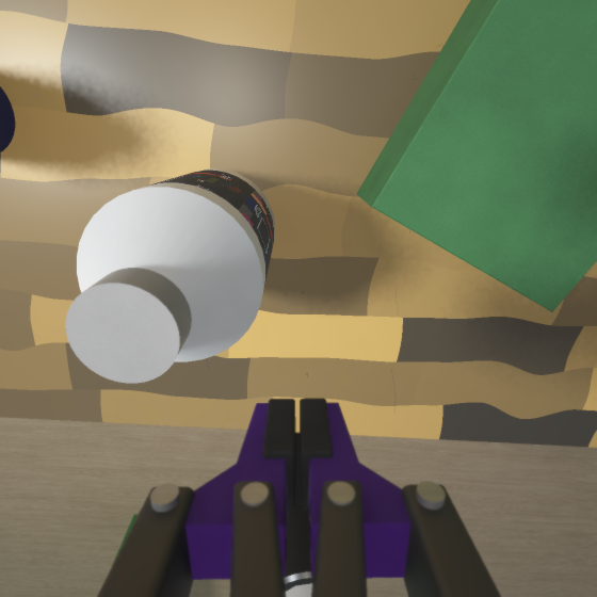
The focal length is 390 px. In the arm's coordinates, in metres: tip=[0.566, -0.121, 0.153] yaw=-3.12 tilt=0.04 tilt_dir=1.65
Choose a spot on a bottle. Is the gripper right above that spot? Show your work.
Bottle: pixel (171, 274)
Spot straight below the gripper: (295, 255)
Offset right in the image ≈ -0.037 m
Offset up in the image ≈ 0.029 m (measured in the arm's xy plane; from this camera angle, the point appears below the landing spot)
Image right, in the arm's axes = (cos(yaw), sin(yaw)) = (cos(-3.12), sin(-3.12)) = (-1.000, -0.022)
Image up, in the arm's axes = (-sin(yaw), cos(yaw)) = (0.022, -1.000)
Move = offset right × image right + offset up × image up = -0.037 × (-1.000, -0.022) + 0.029 × (0.022, -1.000) = (0.038, -0.028) m
New position = tip + move = (0.566, -0.121) + (0.038, -0.028) = (0.604, -0.149) m
Length of the move = √(0.038² + (-0.028)²) = 0.047 m
Lined up (within 0.02 m)? 0.047 ≥ 0.02, so no
